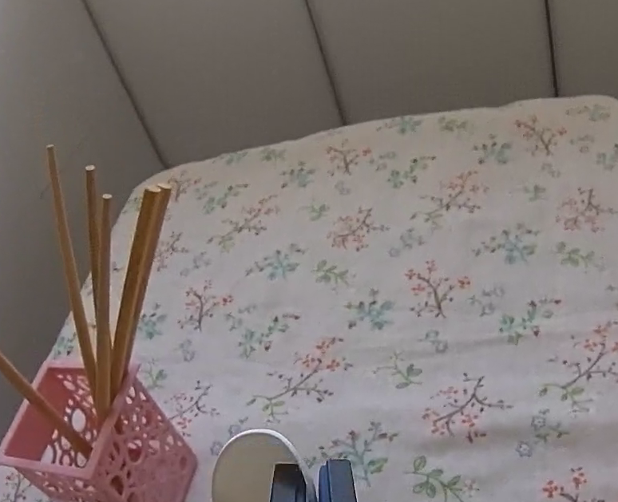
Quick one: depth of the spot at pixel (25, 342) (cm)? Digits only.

77.4

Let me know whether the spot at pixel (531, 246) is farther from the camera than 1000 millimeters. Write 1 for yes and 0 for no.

0

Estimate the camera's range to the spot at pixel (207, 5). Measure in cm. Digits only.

96.5

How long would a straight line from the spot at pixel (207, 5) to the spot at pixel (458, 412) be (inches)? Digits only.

33.6

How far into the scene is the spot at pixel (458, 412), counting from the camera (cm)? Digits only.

34.7

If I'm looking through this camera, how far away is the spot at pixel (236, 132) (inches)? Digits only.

44.7

